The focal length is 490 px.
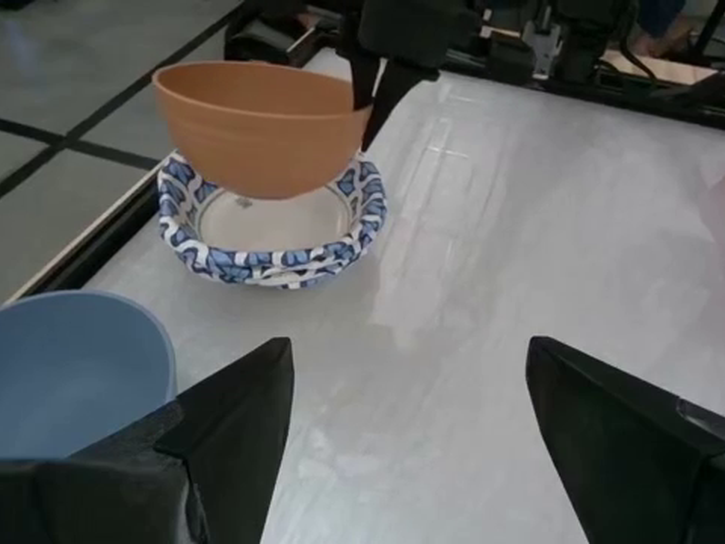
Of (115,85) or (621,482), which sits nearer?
(621,482)

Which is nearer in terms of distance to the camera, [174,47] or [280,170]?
[280,170]

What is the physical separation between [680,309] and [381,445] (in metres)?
0.303

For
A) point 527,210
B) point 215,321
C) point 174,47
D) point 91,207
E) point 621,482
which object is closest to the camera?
point 621,482

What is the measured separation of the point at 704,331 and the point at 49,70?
283.7 centimetres

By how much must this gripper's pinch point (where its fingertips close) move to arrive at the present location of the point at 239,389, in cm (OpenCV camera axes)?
(-3.1, -0.1, -3.1)

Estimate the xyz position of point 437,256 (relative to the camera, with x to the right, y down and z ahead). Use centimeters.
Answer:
(7.1, -1.5, 46.6)

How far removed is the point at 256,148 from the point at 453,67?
1.659 ft

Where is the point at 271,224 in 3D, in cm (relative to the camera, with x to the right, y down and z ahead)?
(-8.5, -4.4, 45.8)

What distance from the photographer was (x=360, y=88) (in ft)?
1.138

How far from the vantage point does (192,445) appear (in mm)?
61

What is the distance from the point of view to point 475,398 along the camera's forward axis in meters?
0.363

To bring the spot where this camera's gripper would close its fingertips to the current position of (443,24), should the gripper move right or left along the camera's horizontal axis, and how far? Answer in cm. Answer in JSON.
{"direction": "right", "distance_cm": 4.0}

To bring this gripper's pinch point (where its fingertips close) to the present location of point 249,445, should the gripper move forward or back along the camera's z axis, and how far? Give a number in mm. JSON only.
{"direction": "back", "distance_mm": 32}

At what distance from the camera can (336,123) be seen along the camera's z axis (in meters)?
0.326

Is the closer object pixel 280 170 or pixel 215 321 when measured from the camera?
pixel 280 170

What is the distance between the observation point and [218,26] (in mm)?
2833

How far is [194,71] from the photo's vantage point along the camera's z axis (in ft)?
1.227

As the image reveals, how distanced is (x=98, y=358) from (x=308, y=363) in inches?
5.80

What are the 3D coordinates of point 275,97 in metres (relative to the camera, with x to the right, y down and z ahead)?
(-0.072, -0.144, 0.405)

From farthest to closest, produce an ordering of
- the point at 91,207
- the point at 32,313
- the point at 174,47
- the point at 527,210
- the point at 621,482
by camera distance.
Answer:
the point at 174,47 → the point at 91,207 → the point at 527,210 → the point at 32,313 → the point at 621,482

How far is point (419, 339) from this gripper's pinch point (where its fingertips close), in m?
0.294

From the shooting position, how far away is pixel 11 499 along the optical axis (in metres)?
0.035

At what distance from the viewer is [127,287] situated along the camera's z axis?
0.423 metres

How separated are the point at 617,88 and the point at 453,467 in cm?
59.6

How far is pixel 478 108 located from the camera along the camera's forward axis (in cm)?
67.5

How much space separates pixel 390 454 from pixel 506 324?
15.4cm
